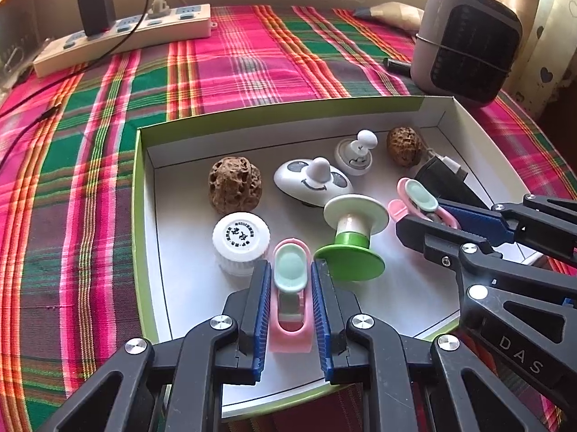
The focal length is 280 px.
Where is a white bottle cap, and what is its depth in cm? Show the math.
Position in the image: (241, 236)
Edges: (231, 275), (247, 212)
Size in pixels = √((247 - 231)² + (275 - 212)²) = 65 px
Actual size ≈ 3.1 cm
Depth = focal length × actual size / size in pixels = 280 × 3.1 / 65 = 13.4 cm
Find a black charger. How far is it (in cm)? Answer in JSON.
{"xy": [95, 10], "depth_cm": 22.4}
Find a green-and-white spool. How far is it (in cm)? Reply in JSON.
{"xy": [351, 238], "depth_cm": 12.4}
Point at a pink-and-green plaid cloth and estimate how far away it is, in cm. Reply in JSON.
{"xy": [62, 206], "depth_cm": 14.2}
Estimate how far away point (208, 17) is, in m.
0.276
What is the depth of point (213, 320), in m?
0.078
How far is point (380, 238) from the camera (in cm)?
15.4
